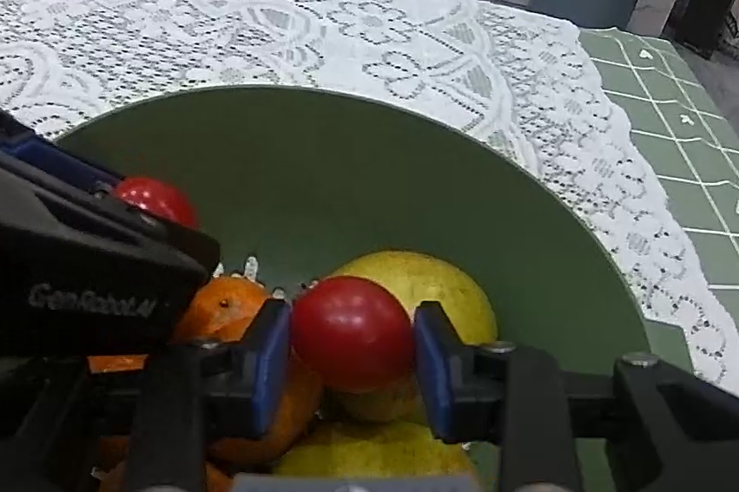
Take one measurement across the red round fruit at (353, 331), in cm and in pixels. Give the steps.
Real size ≈ 2.5 cm
Edges: (353, 277), (353, 391)
Size in pixels = 391 − 277 = 114 px
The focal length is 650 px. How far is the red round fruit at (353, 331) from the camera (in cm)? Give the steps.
Distance = focal length × real size / size in pixels = 650 × 2.5 / 114 = 14.3 cm
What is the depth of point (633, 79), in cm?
49.0
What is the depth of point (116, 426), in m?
0.087
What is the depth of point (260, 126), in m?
0.232
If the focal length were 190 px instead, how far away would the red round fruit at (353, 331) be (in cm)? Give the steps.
Distance = focal length × real size / size in pixels = 190 × 2.5 / 114 = 4.2 cm
